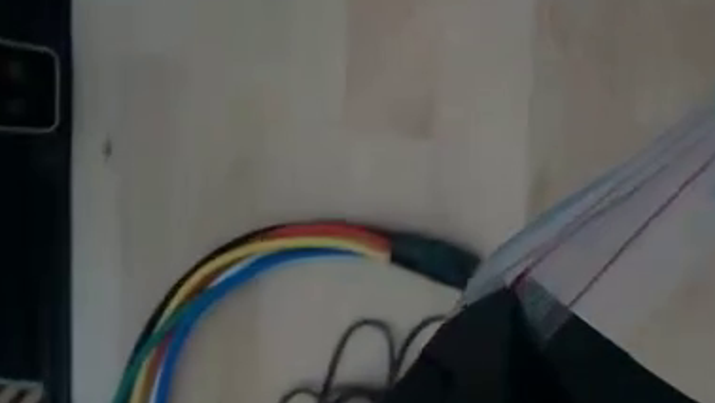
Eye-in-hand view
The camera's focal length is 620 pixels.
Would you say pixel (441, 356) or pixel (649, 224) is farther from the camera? Pixel (649, 224).
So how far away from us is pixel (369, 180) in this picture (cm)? 28.5cm.
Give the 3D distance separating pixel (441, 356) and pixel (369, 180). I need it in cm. 21.5cm.
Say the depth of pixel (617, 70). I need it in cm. 23.8cm.
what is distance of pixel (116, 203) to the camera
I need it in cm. 34.3cm.
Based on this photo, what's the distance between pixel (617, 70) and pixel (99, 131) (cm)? 26.3cm.
